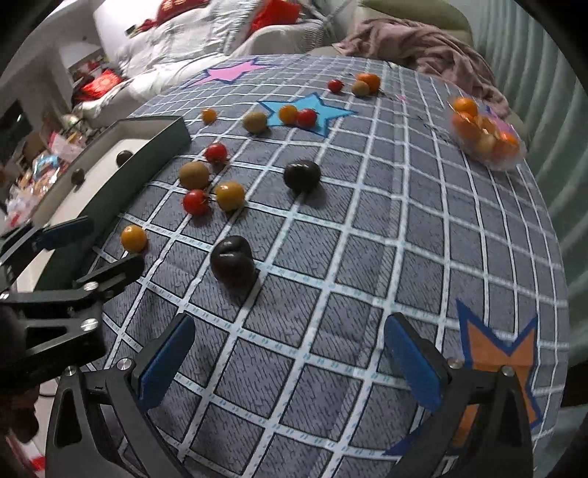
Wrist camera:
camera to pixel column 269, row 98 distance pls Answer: 26.8 centimetres.
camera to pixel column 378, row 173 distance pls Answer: 17.3 centimetres.
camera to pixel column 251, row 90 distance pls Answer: 29.5 centimetres.
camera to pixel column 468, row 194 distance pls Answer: 15.8 centimetres.
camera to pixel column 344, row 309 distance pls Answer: 12.0 centimetres.
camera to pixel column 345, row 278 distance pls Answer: 13.0 centimetres.
